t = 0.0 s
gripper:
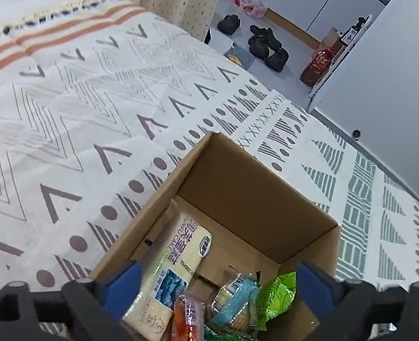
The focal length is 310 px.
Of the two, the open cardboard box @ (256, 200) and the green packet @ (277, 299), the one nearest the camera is the green packet.
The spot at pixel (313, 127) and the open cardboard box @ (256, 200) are 33.5 cm apart.
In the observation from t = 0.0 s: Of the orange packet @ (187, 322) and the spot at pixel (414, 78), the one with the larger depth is the spot at pixel (414, 78).
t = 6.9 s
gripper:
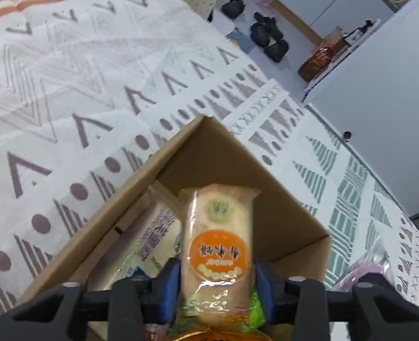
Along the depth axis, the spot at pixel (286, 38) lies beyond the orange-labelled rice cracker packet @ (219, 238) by 183.6 cm.
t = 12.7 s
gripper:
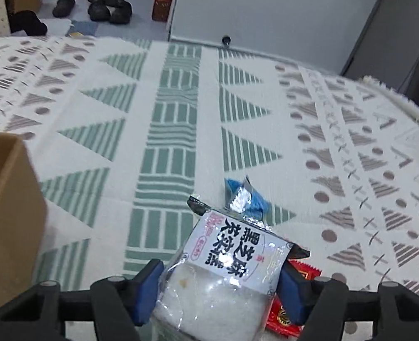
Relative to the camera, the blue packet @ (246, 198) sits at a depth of 25.3 cm.
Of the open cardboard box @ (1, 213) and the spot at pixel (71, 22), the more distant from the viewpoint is the spot at pixel (71, 22).
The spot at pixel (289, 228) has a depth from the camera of 27.0 cm.
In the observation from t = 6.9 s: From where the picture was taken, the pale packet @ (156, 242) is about 21.4 cm away.
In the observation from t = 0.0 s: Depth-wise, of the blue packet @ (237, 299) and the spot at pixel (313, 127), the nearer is the blue packet @ (237, 299).
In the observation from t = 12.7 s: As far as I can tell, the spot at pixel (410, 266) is 26.2 cm from the camera.
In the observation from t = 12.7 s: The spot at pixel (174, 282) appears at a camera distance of 12.3 cm.
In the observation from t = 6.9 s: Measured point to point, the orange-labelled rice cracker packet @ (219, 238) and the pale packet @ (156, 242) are 9.5 cm apart.
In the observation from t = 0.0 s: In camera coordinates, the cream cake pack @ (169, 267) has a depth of 23.0 cm.
